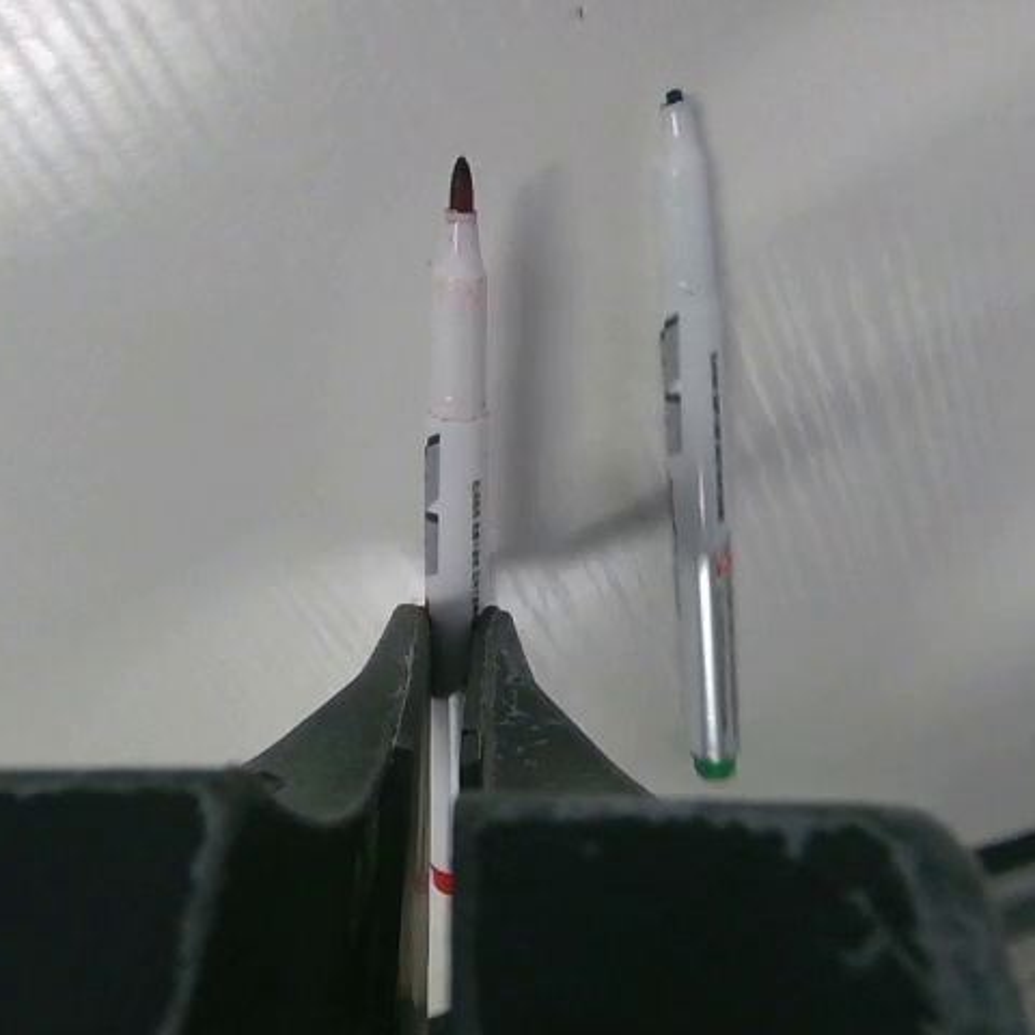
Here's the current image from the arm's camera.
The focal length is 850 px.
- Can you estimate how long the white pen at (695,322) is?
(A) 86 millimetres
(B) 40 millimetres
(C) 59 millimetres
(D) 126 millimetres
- D
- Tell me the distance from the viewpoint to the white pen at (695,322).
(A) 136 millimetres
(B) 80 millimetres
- A
